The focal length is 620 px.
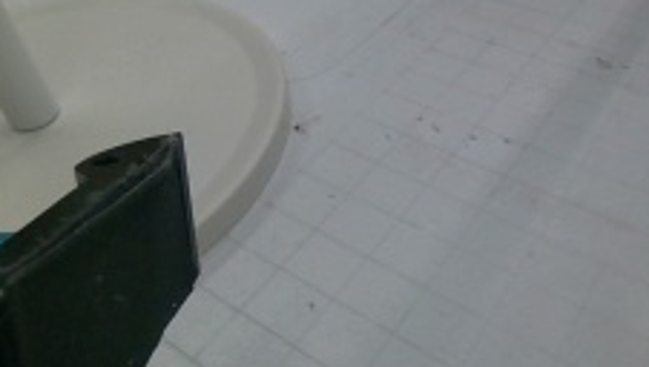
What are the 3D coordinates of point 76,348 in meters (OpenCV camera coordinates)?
(-0.025, 0.017, 0.071)

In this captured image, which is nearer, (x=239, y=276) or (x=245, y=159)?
(x=239, y=276)

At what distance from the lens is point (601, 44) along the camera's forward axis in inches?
11.72

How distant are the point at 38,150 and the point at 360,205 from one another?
13.0cm

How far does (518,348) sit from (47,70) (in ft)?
0.803

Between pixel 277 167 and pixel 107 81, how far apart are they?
0.312 ft

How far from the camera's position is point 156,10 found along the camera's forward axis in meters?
0.337

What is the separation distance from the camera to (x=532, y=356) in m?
0.183

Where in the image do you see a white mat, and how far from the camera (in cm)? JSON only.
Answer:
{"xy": [567, 156], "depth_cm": 24.2}

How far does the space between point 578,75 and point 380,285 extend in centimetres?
15.1

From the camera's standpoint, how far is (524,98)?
0.272 meters

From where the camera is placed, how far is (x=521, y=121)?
26.2 cm

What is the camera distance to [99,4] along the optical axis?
1.132 ft

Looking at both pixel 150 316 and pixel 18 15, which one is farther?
pixel 18 15

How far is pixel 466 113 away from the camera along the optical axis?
270mm

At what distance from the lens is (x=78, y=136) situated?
26.9cm

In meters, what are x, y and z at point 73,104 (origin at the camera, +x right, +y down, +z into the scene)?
(-0.106, -0.035, 0.286)

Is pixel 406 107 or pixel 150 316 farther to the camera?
pixel 406 107
